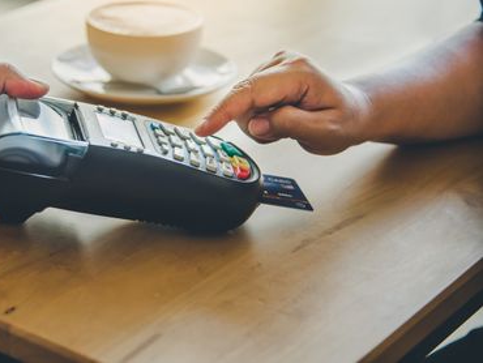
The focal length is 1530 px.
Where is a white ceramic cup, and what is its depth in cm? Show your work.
Position in the image: (144, 39)
Opposite edges: (86, 37), (200, 39)
Apparent size = sqrt((200 - 86)^2 + (39 - 37)^2) = 114 px
Physical size: about 9.0 cm
Depth = focal length * physical size / apparent size = 1530 * 9.0 / 114 = 120.8 cm
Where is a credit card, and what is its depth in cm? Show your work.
Position in the image: (283, 193)
Opposite edges: (263, 183), (313, 209)
Apparent size = sqrt((313 - 263)^2 + (209 - 183)^2) = 56 px
Physical size: about 3.9 cm
Depth = focal length * physical size / apparent size = 1530 * 3.9 / 56 = 106.6 cm
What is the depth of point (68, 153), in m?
0.968
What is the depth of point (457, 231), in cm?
102.5
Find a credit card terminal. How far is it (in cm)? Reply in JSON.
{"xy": [106, 166], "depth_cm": 97.5}
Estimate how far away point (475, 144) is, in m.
1.170
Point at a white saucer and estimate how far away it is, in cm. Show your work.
Position in the image: (139, 93)
Opposite edges: (56, 76), (230, 80)
Apparent size = sqrt((230 - 56)^2 + (80 - 76)^2) = 174 px
Physical size: about 14.0 cm
Depth = focal length * physical size / apparent size = 1530 * 14.0 / 174 = 123.1 cm
